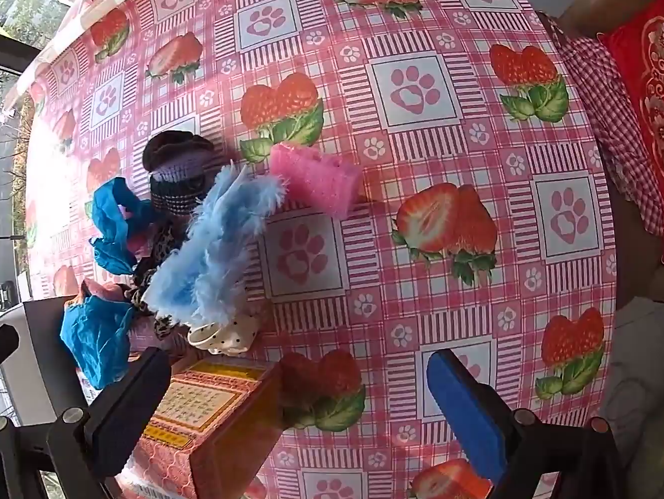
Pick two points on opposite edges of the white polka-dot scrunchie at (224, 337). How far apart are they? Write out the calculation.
Physical size ≈ 5.4 cm
Opposite edges: (196, 348), (260, 327)
Apparent size = sqrt((260 - 196)^2 + (348 - 327)^2) = 67 px
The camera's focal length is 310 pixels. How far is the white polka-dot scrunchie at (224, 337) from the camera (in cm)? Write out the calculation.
Distance = focal length * physical size / apparent size = 310 * 5.4 / 67 = 25.0 cm
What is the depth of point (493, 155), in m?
0.207
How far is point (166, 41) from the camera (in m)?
0.295
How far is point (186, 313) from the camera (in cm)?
21.0
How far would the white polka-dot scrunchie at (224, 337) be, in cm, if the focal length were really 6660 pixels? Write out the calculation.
Distance = focal length * physical size / apparent size = 6660 * 5.4 / 67 = 536.8 cm
